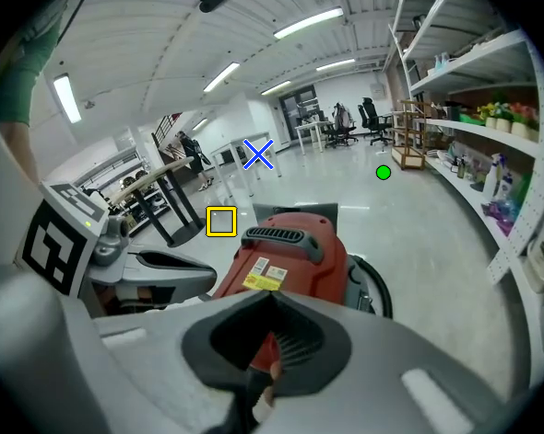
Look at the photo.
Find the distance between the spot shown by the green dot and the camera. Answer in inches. 52.0in
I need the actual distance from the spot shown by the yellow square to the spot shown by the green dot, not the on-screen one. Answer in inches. 77.0in
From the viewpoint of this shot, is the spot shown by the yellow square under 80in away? Yes
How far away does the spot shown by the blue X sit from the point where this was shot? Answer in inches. 207.2in
